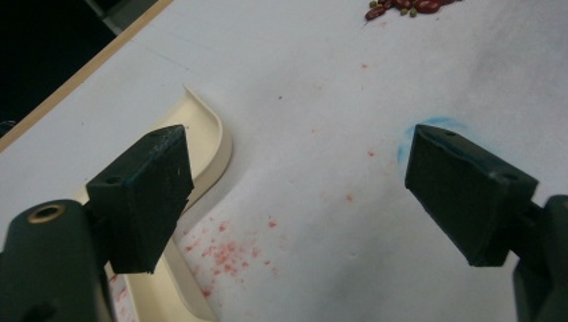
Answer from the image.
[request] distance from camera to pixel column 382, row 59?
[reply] Maybe 20.0 cm.
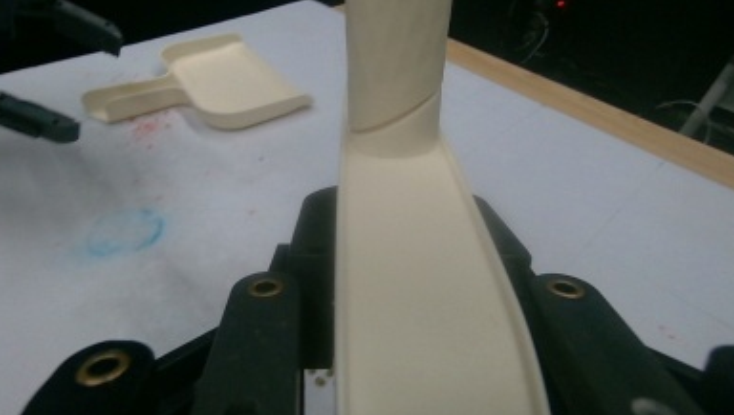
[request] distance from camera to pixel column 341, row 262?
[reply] Maybe 7.9 cm.
